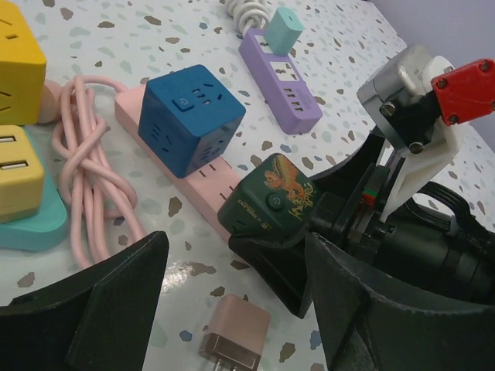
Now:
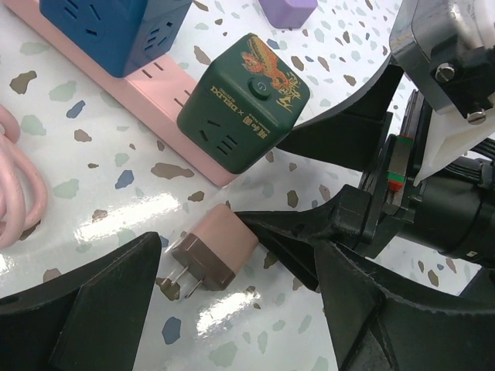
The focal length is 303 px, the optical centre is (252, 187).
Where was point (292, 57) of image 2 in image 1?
[303, 158]
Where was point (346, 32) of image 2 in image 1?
[350, 131]
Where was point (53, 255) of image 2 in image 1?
hidden
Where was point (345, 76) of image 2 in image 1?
hidden
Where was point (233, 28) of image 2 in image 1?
[251, 139]
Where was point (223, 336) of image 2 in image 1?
out of view
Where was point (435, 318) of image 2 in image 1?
on the gripper
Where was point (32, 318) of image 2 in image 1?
on the gripper
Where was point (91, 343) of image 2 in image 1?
on the gripper
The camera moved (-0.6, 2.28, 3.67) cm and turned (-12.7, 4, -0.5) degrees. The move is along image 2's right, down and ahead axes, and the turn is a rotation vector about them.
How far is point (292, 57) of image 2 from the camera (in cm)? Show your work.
Same point in image 1: (303, 158)
Lens distortion: small
Without the rotation = (303, 158) rotated by (12.7, -4, 0.5) degrees = (284, 89)
Parallax in y = 89 - 57 = 32 px
Pixels from centre = 89 - 187 = -98 px
Depth = (focal length × move down - pixels from centre × move ahead) / parallax = (303 × 2.28 - (-98) × 3.67) / 32 = (690.84 - (-359.66)) / 32 = 1050.5 / 32 = 32.8 cm
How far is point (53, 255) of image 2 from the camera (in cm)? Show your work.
Same point in image 1: hidden, so can't triangulate
Estimated depth ≈ 17.4 cm
